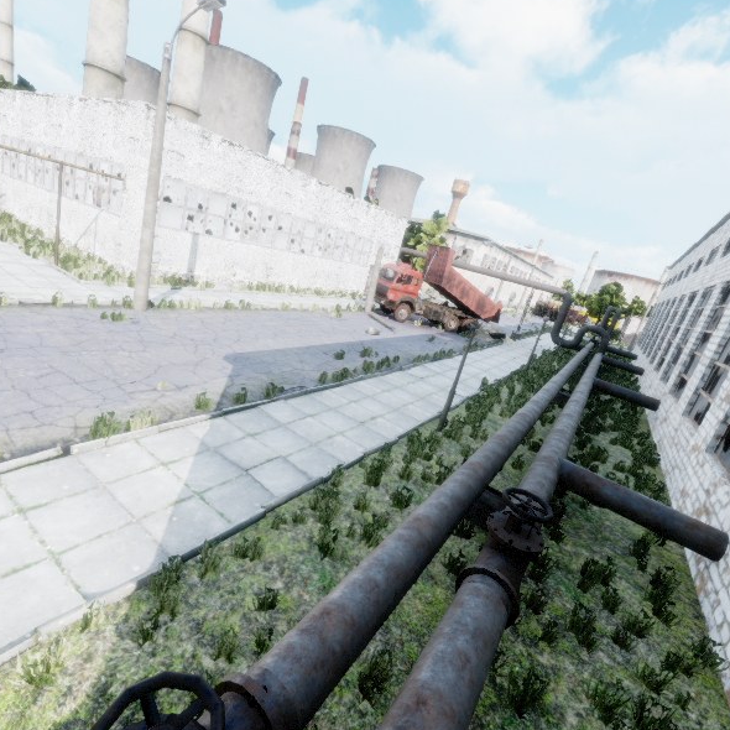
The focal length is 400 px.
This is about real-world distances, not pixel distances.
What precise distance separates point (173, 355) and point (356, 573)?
384 inches

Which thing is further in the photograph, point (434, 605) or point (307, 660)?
point (434, 605)

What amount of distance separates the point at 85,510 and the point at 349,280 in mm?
31138

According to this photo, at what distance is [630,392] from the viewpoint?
63.1 feet

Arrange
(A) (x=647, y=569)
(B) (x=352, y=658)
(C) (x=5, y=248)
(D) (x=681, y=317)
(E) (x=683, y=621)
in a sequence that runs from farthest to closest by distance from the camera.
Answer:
(D) (x=681, y=317), (C) (x=5, y=248), (A) (x=647, y=569), (E) (x=683, y=621), (B) (x=352, y=658)

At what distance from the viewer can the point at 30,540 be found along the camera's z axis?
503 centimetres

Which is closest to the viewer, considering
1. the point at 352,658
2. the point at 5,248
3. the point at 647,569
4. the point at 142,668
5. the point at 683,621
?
the point at 352,658

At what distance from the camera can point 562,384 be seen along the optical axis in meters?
16.9

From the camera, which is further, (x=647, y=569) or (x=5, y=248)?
(x=5, y=248)

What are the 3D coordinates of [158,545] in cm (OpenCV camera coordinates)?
(-282, 246, 546)

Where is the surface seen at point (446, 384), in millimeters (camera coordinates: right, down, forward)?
(3390, 776, 16560)

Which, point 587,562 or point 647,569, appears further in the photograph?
point 647,569

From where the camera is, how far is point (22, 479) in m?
5.90

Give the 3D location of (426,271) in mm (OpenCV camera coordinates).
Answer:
(4539, -6947, 29144)

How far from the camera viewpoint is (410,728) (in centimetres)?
300

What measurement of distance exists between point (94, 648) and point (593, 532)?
9.00 meters

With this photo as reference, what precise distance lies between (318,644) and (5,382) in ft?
28.6

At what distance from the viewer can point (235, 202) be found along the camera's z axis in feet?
143

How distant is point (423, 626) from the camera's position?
17.6 feet

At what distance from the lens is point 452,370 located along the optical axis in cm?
1905

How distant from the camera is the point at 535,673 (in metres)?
5.14

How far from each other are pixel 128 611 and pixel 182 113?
43.9 meters

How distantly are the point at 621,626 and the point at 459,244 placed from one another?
2323 inches
